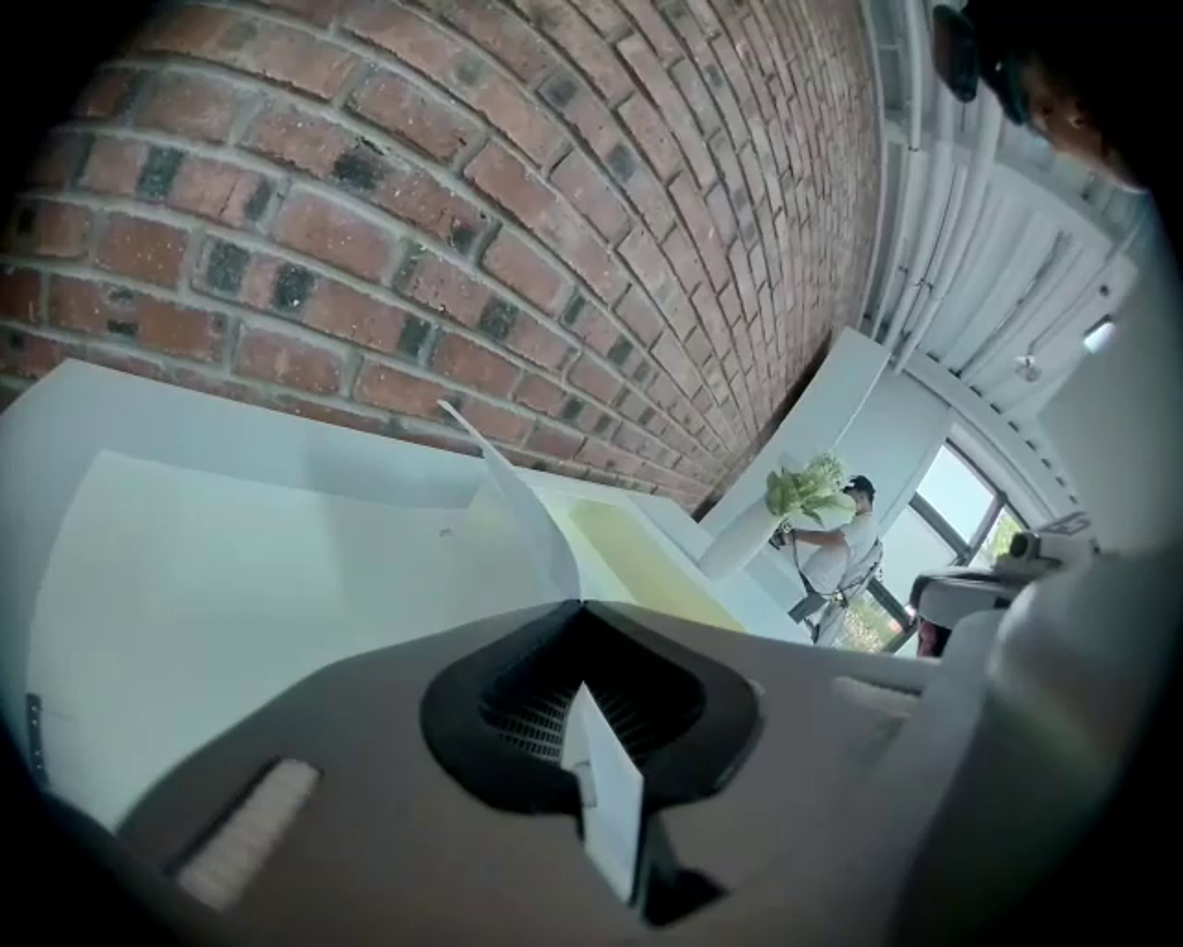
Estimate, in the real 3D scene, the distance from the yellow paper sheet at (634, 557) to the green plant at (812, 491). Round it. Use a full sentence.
Taking depth into account, the yellow paper sheet at (634, 557) and the green plant at (812, 491) are 30 centimeters apart.
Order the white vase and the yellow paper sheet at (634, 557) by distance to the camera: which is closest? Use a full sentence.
Of the white vase and the yellow paper sheet at (634, 557), the one in front from the camera's view is the yellow paper sheet.
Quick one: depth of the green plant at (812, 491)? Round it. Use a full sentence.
The camera is separated from the green plant at (812, 491) by 37 centimeters.
